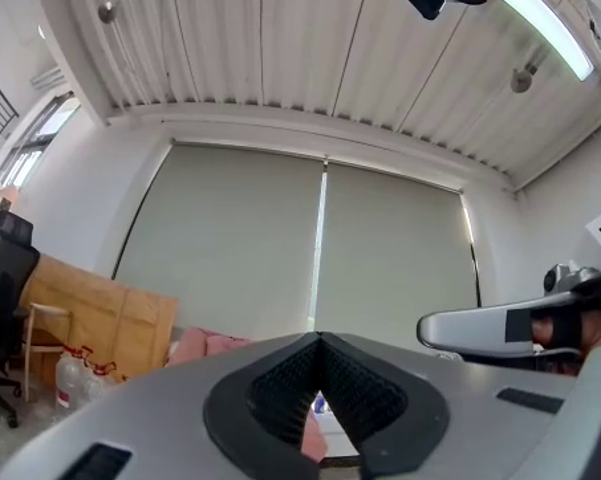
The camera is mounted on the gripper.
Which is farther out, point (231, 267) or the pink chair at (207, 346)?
point (231, 267)
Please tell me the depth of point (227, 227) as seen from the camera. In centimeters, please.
157.4 centimeters
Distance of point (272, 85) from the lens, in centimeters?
155.8 centimeters
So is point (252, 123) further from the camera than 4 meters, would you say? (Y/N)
N
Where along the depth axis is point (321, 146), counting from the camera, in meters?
1.835 meters
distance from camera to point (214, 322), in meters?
1.300 meters
